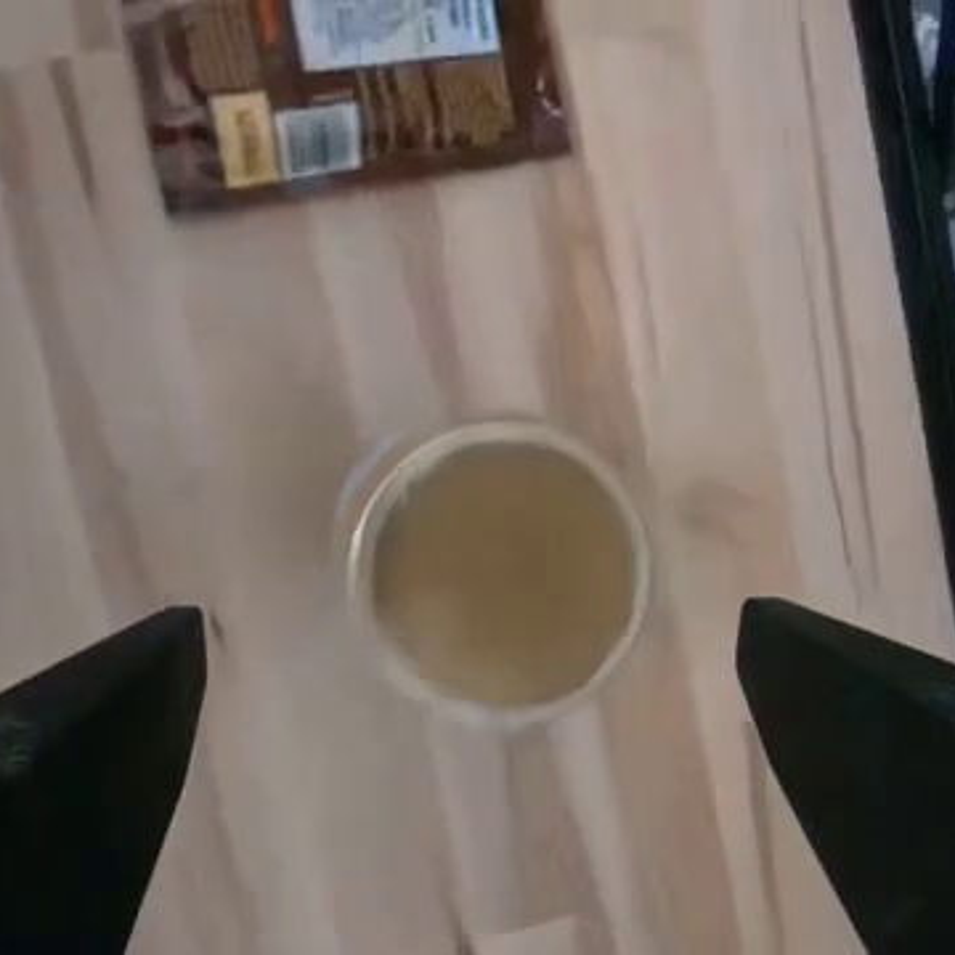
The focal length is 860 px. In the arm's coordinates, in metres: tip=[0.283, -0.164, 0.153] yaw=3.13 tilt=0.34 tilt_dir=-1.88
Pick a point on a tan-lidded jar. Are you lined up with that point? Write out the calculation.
Tan-lidded jar: pixel (492, 542)
Spot straight below the gripper: (410, 582)
Error right in the image ≈ 0.015 m
Error up in the image ≈ 0.007 m
Image right, in the arm's axes = (cos(yaw), sin(yaw)) = (cos(3.13), sin(3.13)) = (-1.000, 0.012)
Image up, in the arm's axes = (-sin(yaw), cos(yaw)) = (-0.012, -1.000)
Move = error right · image right + error up · image up = 0.015 · (-1.000, 0.012) + 0.007 · (-0.012, -1.000) = (-0.015, -0.007) m
Target = tip + move = (0.283, -0.164) + (-0.015, -0.007) = (0.268, -0.171) m
Distance to move = √((-0.015)² + (-0.007)²) = 0.017 m
Lined up (within 0.02 m)? 0.017 < 0.02, so yes
